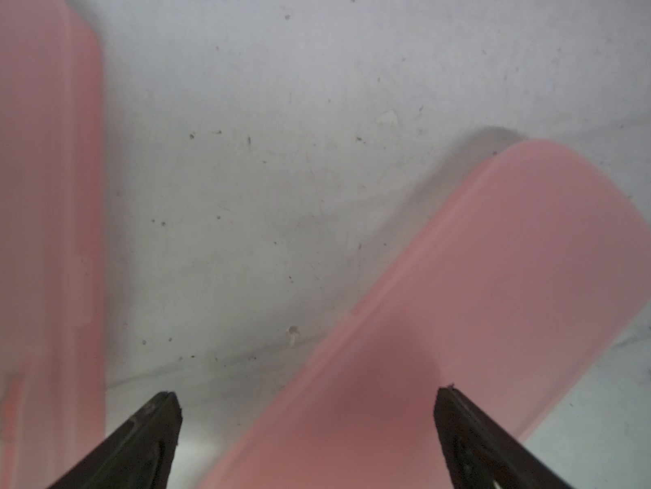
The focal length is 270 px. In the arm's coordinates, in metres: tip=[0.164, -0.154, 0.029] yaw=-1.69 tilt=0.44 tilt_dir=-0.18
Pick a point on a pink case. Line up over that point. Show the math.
Pink case: at (528, 272)
Spot straight below the gripper: (296, 376)
Gap right in the picture ≈ 0.093 m
Gap up in the picture ≈ 0.039 m
Picture right, in the arm's axes = (cos(yaw), sin(yaw)) = (cos(-1.69), sin(-1.69)) = (-0.119, -0.993)
Picture up, in the arm's axes = (-sin(yaw), cos(yaw)) = (0.993, -0.119)
Move = gap right · picture right + gap up · picture up = 0.093 · (-0.119, -0.993) + 0.039 · (0.993, -0.119) = (0.028, -0.097) m
New position = tip + move = (0.164, -0.154) + (0.028, -0.097) = (0.192, -0.251) m
Length of the move = √(0.028² + (-0.097)²) = 0.101 m
Lined up before moving (within 0.02 m)? 0.101 ≥ 0.02, so no
